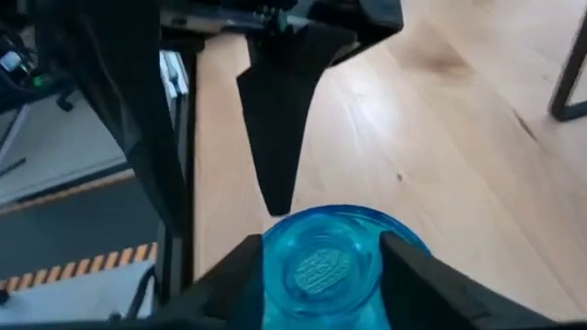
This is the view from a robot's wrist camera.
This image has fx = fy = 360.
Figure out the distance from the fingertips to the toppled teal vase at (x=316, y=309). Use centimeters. 1.7
